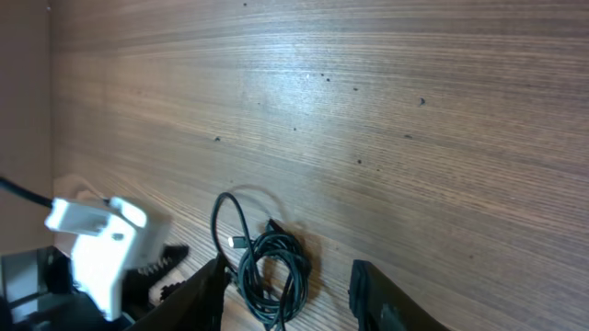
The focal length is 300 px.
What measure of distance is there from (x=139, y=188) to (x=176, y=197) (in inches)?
4.30

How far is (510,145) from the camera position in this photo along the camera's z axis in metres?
0.252

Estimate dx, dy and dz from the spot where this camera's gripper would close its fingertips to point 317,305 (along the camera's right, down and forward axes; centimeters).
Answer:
(3.3, 14.2, 27.7)

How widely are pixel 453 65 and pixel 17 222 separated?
0.987 meters

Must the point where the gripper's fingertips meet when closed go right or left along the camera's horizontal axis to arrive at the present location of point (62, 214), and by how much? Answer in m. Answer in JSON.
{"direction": "left", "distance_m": 0.151}

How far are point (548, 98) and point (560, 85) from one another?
0.037 ft

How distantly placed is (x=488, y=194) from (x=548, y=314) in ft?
0.358

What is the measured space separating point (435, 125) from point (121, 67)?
55.0cm

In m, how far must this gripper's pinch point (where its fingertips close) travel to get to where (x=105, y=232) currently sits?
0.169

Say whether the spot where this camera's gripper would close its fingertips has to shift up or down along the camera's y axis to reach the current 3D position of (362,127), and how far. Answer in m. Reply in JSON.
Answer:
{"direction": "up", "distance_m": 0.075}

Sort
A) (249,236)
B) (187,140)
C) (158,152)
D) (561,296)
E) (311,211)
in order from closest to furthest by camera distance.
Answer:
(561,296) < (311,211) < (249,236) < (187,140) < (158,152)

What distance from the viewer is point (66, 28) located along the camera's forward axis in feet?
2.136

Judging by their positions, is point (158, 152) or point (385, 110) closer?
point (385, 110)

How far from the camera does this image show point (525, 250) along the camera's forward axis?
0.831ft

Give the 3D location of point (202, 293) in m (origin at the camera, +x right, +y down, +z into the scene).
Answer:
(-0.021, 0.031, 0.072)

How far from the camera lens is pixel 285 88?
366 millimetres

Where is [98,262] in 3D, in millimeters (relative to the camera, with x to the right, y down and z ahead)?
(-137, 69, 210)

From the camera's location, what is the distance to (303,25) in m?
0.345

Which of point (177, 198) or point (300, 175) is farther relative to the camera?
point (177, 198)

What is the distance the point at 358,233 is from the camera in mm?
334

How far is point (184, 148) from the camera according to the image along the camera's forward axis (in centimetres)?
47.8

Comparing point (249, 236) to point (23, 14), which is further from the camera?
point (23, 14)

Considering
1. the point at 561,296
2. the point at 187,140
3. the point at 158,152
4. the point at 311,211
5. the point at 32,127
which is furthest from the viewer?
the point at 32,127

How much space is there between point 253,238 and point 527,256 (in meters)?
0.305

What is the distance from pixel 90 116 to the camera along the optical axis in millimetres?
632

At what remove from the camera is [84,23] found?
2.002 ft

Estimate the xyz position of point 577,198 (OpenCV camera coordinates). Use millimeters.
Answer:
(225, 26, 233)
